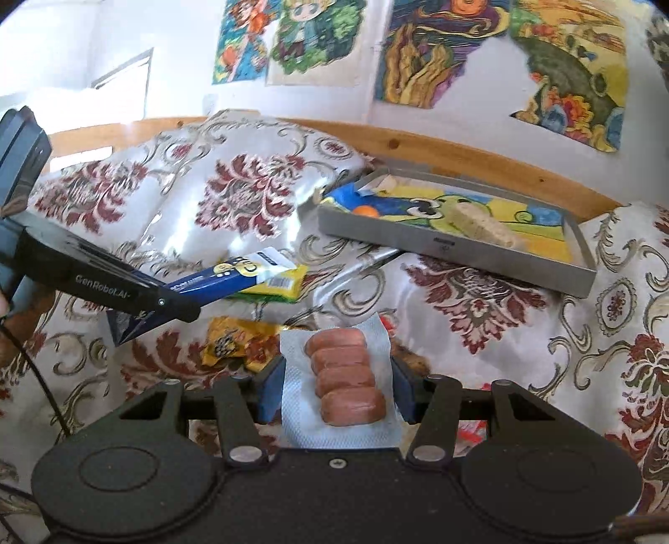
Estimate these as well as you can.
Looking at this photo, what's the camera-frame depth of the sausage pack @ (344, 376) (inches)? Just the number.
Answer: 5.3
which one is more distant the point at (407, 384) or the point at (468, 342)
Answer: point at (468, 342)
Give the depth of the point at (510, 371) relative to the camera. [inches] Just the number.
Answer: 9.5
